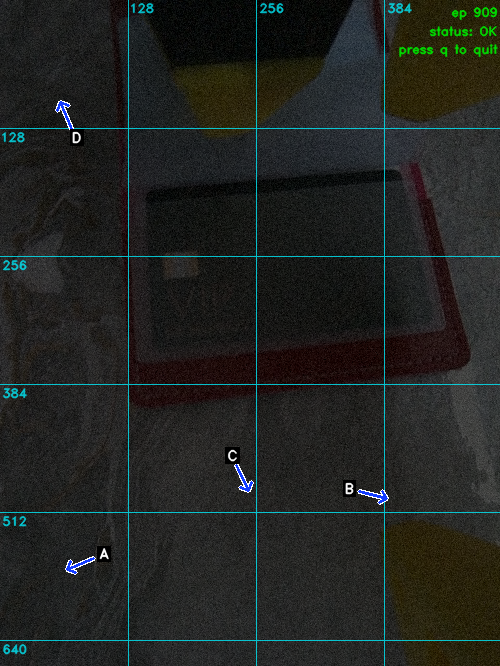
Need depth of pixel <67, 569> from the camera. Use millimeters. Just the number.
116

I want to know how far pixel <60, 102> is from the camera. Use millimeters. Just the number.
151

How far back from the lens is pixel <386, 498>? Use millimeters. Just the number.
122

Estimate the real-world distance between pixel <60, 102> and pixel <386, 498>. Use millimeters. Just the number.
178

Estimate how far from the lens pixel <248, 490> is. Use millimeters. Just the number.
122

